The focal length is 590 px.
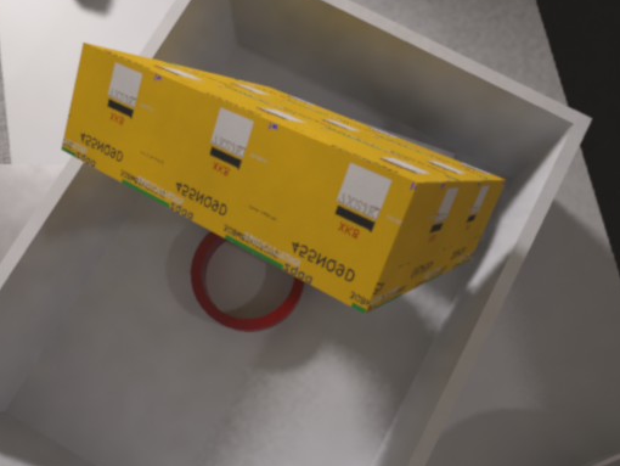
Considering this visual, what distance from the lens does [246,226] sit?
252mm

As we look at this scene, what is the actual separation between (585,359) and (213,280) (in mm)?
320

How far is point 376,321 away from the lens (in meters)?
0.495

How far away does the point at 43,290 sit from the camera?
17.09 inches

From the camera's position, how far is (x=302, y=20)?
1.542ft

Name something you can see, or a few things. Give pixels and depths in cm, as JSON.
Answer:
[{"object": "box", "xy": [280, 175], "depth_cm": 24.2}]

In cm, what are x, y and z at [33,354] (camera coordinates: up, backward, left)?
(-9.8, -47.1, 22.4)

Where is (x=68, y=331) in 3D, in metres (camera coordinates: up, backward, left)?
(-0.082, -0.488, 0.202)

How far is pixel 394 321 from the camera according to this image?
19.49 inches

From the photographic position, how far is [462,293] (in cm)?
47.6

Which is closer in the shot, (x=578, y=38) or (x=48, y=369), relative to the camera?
(x=48, y=369)

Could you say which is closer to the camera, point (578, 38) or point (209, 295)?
point (209, 295)

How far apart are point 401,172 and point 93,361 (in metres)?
0.358

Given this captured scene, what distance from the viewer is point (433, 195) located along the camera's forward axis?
236mm

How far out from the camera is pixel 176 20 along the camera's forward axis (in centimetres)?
42.7

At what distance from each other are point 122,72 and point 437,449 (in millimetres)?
371

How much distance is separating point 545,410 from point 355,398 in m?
0.157
